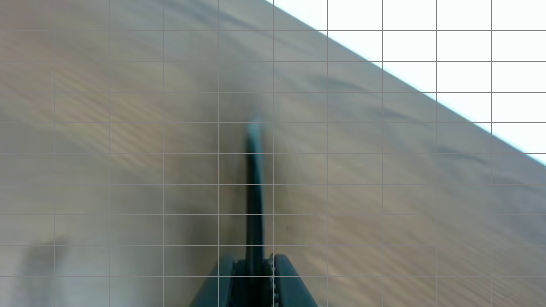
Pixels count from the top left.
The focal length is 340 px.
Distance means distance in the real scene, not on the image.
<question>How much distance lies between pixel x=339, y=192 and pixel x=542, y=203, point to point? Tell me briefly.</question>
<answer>The distance from pixel x=339, y=192 to pixel x=542, y=203 is 36.9 centimetres.</answer>
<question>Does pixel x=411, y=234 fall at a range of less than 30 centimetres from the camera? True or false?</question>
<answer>False.</answer>
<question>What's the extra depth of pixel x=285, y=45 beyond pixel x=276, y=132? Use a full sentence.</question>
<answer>Pixel x=285, y=45 sits deeper in the scene than pixel x=276, y=132, by 7.6 centimetres.</answer>
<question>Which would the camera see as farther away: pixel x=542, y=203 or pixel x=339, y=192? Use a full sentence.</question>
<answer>Depth comparison of pixel x=542, y=203 and pixel x=339, y=192: the farther is pixel x=542, y=203.</answer>
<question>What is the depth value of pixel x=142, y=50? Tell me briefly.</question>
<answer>The z-distance from the camera to pixel x=142, y=50 is 40.8 centimetres.</answer>
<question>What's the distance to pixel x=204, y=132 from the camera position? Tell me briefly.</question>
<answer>The camera's distance to pixel x=204, y=132 comes out to 38.9 centimetres.</answer>
